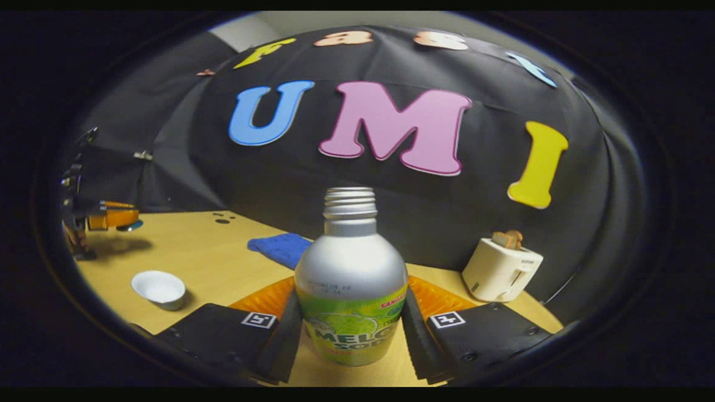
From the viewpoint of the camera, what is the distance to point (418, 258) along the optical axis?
47.3cm

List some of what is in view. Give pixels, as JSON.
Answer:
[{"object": "water bottle", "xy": [351, 285]}]

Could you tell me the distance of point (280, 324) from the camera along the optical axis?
2.52 inches

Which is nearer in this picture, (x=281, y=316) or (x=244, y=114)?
(x=281, y=316)

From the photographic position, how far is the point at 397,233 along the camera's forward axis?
470 millimetres

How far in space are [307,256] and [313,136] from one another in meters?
0.443

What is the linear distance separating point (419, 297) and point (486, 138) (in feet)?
1.583

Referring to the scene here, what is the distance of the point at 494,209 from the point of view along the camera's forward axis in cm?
39.3

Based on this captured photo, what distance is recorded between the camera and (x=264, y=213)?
0.556m

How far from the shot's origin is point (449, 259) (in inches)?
17.80

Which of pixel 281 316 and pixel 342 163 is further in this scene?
pixel 342 163

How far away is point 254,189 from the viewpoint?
1.780 ft

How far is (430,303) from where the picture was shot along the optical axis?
8.7cm

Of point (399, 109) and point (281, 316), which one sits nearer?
point (281, 316)

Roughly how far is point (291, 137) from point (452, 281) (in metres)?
0.639

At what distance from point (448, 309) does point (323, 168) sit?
45.6 cm

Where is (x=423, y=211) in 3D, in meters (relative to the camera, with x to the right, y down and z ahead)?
(0.166, 0.028, 0.443)

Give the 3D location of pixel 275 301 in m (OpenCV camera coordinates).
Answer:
(-0.050, 0.068, 0.087)
